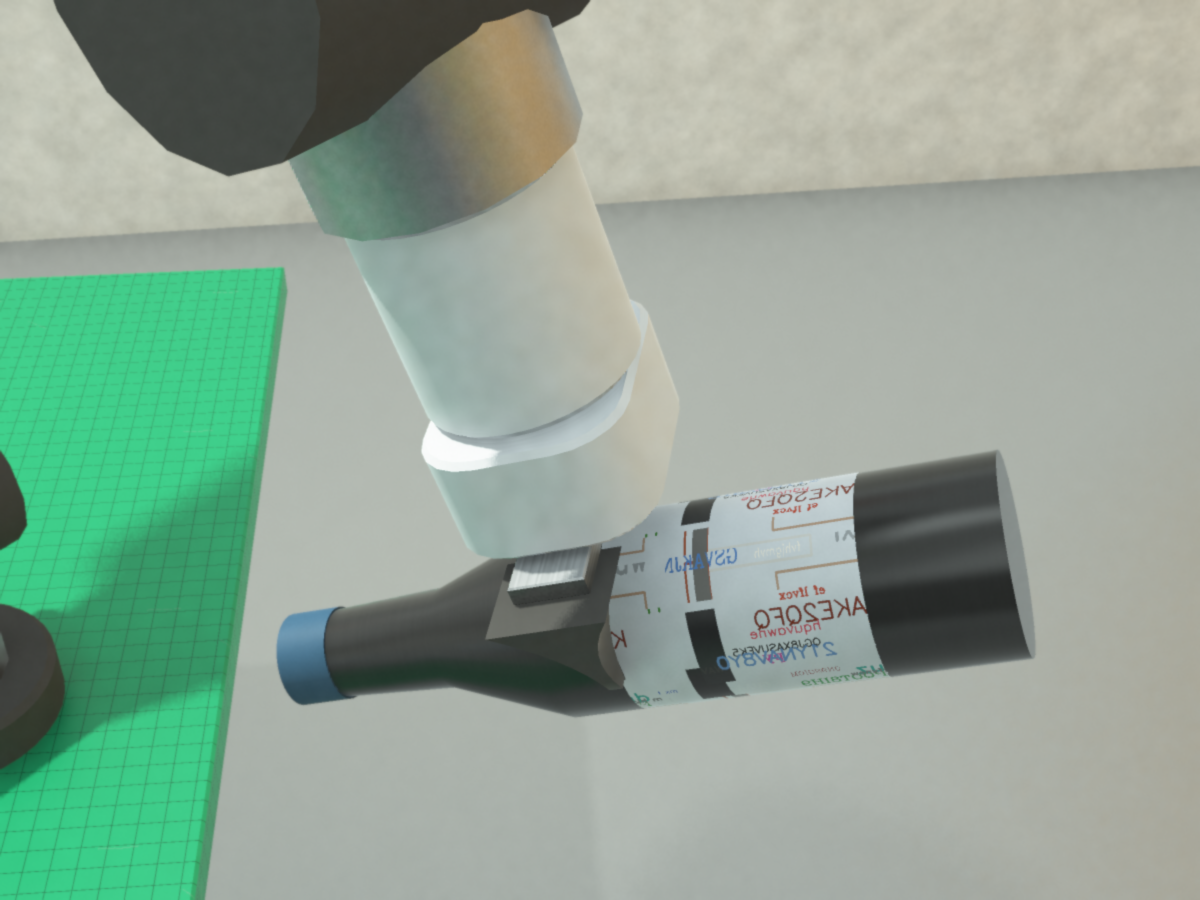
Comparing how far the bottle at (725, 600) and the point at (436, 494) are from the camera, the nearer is the bottle at (725, 600).
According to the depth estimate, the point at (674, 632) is 0.5 meters from the camera.
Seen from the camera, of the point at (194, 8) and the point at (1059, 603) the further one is the point at (1059, 603).
